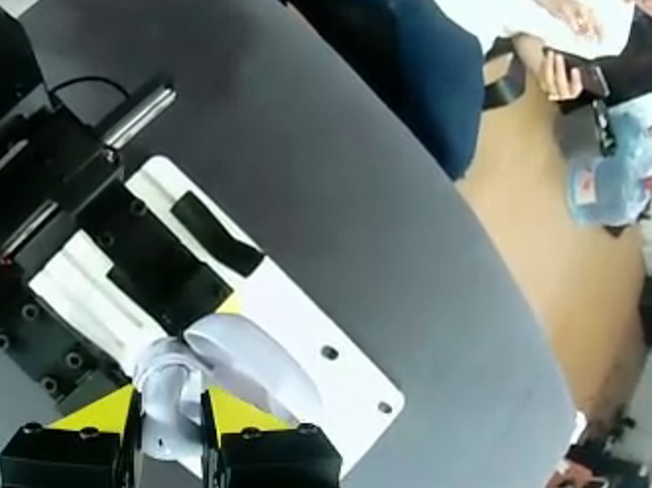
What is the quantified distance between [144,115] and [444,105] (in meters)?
0.70

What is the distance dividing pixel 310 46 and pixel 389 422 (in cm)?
34.0

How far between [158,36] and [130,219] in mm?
244

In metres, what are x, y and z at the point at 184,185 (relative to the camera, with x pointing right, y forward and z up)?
(-0.099, 0.282, 0.042)

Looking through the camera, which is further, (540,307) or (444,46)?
(540,307)

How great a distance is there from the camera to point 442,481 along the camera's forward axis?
1.297ft

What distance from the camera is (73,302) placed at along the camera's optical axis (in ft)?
0.80

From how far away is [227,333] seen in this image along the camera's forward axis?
0.10m

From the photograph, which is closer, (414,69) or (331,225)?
(331,225)

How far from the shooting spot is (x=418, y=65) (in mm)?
727

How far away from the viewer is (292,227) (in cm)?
32.5

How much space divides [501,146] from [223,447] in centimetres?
168.7

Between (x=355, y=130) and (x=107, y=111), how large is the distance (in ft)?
0.68

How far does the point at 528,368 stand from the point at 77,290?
0.49 meters

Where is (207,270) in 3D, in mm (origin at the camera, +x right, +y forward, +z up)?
(-35, 122, -8)

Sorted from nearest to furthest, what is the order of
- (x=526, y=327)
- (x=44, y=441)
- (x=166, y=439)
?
1. (x=44, y=441)
2. (x=166, y=439)
3. (x=526, y=327)

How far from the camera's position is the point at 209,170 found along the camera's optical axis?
29.8 centimetres

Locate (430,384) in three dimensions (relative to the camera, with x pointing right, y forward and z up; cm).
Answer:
(10.8, 38.2, -13.2)

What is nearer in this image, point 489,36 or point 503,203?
point 489,36

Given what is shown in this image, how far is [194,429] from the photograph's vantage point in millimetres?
99

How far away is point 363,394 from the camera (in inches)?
13.41

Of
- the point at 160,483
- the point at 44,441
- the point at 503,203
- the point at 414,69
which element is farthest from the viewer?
the point at 503,203

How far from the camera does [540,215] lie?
5.335ft
